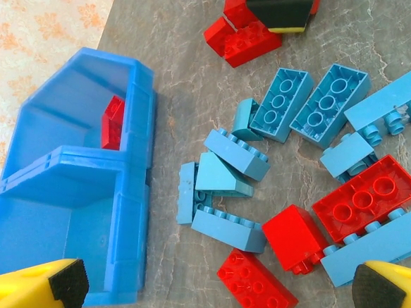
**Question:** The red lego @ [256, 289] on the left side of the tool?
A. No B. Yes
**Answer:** A

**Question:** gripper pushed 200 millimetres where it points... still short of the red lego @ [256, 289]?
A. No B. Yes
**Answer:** A

